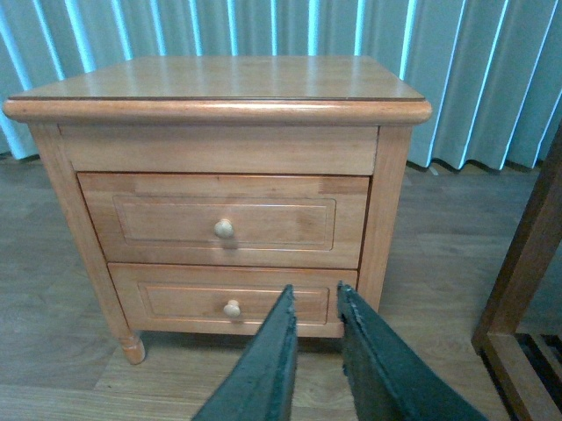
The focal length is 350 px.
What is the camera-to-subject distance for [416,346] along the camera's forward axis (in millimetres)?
686

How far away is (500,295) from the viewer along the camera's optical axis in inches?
24.29

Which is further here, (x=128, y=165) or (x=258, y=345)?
(x=128, y=165)

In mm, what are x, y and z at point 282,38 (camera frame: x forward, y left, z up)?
(1225, -3, 623)

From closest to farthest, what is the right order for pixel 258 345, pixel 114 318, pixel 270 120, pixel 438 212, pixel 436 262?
pixel 258 345, pixel 270 120, pixel 114 318, pixel 436 262, pixel 438 212

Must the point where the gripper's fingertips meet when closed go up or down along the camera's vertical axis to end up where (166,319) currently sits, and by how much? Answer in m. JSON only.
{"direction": "down", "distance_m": 0.153}

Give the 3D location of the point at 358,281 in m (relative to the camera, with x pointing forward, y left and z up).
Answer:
(0.510, -0.113, -0.098)

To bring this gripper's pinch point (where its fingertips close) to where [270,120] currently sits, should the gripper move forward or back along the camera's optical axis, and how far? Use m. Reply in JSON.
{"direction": "forward", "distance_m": 0.281}

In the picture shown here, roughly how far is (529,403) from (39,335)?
0.914m

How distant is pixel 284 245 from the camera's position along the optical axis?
483 mm

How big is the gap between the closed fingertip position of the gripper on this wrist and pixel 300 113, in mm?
305

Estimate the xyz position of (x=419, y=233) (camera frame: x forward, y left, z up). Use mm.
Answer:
(1022, -404, -56)

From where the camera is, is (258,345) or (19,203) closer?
(258,345)

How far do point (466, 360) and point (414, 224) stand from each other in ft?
1.552

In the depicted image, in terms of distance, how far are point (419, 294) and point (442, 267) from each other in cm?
12.9

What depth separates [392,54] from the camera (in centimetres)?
121.4

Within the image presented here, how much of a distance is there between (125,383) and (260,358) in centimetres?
69.2

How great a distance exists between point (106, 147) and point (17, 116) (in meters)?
0.098

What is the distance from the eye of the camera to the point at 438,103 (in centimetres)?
125.7

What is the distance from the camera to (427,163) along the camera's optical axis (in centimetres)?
138.9

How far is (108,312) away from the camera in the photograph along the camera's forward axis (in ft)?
1.898

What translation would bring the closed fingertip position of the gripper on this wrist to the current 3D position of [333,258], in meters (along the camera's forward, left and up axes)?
(0.390, -0.064, -0.039)

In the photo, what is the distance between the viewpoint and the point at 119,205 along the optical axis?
1.525 ft

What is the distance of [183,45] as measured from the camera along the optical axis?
125.2 centimetres

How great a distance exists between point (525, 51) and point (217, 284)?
4.143 feet

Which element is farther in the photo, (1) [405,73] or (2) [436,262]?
(1) [405,73]

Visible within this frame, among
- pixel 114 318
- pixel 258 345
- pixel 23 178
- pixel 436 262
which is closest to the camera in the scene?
pixel 258 345
